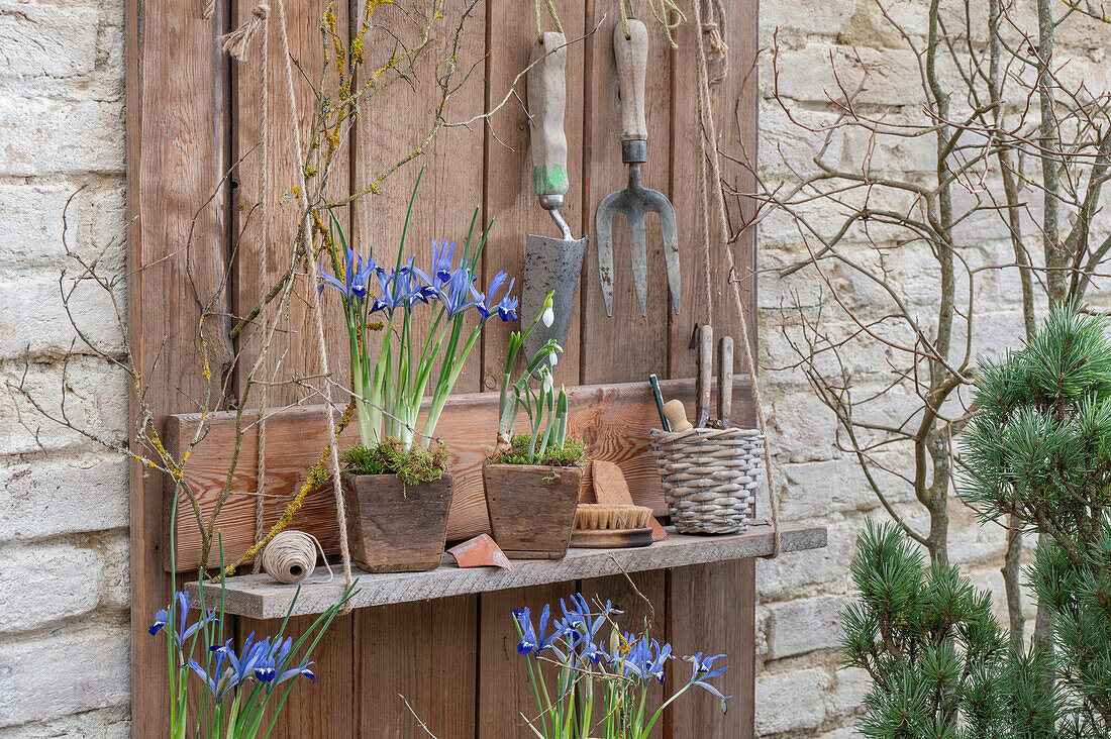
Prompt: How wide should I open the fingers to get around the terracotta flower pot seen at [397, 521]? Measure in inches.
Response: 3.7

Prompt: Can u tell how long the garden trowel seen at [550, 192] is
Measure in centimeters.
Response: 31.1

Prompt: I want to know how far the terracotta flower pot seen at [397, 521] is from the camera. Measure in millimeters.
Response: 1429

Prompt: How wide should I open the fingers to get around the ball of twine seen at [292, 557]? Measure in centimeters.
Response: 5.5

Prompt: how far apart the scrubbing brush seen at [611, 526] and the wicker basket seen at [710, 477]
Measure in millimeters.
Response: 117

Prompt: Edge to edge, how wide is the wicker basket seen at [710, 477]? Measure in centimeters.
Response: 11.0

